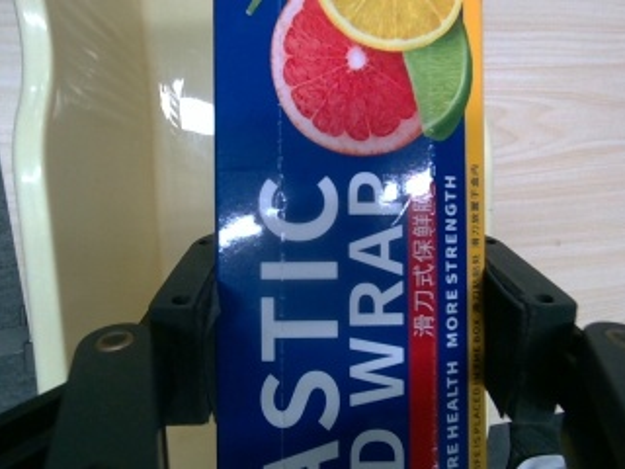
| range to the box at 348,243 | 8.2 centimetres. |
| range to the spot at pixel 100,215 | 18.3 centimetres. |
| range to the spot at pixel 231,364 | 8.1 centimetres. |
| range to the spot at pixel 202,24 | 28.1 centimetres. |
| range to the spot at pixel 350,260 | 8.2 centimetres. |
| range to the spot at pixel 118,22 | 22.3 centimetres. |
